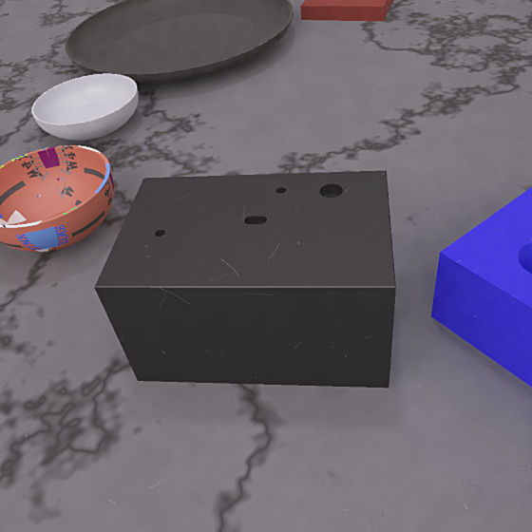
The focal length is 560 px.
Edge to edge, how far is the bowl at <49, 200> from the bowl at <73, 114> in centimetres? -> 5.1 centimeters.
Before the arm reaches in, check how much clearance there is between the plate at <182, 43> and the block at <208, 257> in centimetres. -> 21.8 centimeters.
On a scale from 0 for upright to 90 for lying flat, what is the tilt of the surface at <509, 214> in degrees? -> 90 deg.
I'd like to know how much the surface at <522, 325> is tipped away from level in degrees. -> 90 deg.
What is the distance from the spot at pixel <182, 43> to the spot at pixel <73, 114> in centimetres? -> 15.7 centimeters.
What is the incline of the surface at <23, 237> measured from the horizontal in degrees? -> 83 deg.
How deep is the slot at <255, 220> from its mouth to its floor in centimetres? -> 0.4 centimeters.
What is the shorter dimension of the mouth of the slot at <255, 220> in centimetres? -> 0.5 centimeters.
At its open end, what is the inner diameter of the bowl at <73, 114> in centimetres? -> 8.1 centimeters.
